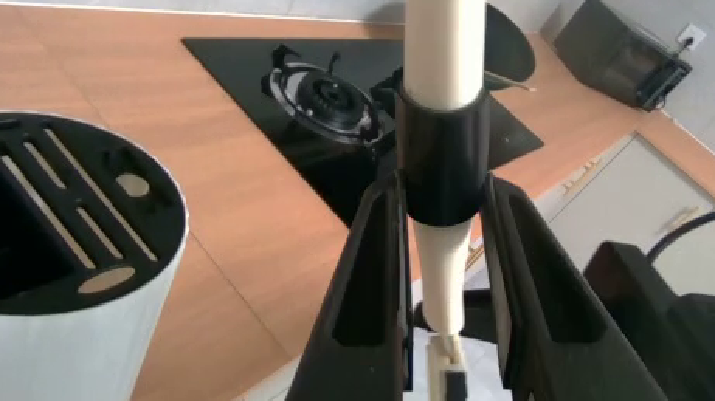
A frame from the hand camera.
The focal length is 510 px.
**please estimate depth for the spot at pixel (649, 180)**
Approx. 162 cm.

**How far away from the viewer does the spot at pixel (287, 223) sit?**
Approx. 63 cm.

**Between the spot at pixel (546, 5) and the spot at pixel (169, 78), which is further from where the shot was taken?**
The spot at pixel (546, 5).

**Estimate the true distance between the spot at pixel (287, 223) and the spot at pixel (636, 211).**
Approx. 143 cm.

**the depth at the spot at pixel (585, 70)?**
Approx. 176 cm.

**Looking at this photo, what's the depth of the spot at pixel (568, 10)?**
Approx. 183 cm.

**Let me know the depth of the spot at pixel (636, 211).**
Approx. 162 cm.

